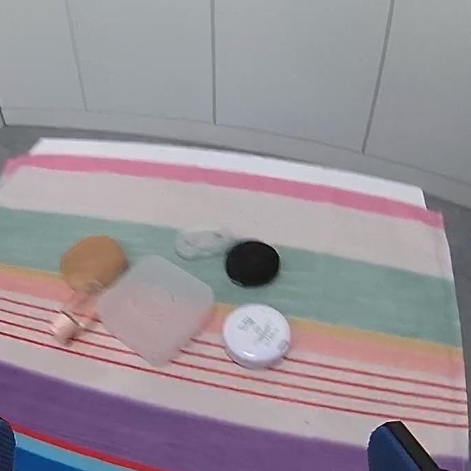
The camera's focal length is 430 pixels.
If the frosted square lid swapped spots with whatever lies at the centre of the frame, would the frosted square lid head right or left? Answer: right
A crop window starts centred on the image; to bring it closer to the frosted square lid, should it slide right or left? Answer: left
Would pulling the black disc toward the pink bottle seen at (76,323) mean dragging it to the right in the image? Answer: no
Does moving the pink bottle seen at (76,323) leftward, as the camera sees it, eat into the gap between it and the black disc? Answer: no
